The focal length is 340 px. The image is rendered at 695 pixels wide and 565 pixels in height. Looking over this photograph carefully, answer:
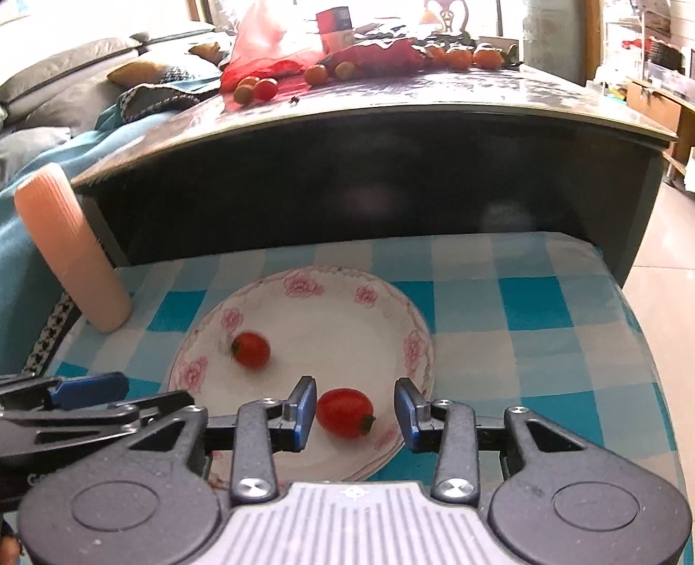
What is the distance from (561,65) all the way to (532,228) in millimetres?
2430

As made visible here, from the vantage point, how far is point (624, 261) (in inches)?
11.45

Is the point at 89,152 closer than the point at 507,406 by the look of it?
No

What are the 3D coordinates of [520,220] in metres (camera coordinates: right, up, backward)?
(0.162, 0.061, -0.292)

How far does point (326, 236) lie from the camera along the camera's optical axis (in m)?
0.337

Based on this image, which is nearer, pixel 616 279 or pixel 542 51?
pixel 616 279

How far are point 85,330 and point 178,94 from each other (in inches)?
22.06

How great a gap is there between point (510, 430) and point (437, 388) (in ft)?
0.480

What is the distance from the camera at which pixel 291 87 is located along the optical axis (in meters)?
0.437

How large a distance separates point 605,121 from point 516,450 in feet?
0.892

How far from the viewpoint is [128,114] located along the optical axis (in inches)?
22.02

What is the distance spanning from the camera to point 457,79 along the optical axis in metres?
0.328

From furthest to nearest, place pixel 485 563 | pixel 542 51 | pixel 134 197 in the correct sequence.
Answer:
pixel 542 51, pixel 134 197, pixel 485 563

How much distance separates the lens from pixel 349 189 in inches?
11.67

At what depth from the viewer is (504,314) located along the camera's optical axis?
0.248 m

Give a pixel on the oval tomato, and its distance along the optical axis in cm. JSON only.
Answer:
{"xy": [345, 412], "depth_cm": 18.3}

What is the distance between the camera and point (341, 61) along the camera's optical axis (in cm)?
39.7

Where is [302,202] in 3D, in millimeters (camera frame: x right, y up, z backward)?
(-42, 74, -312)
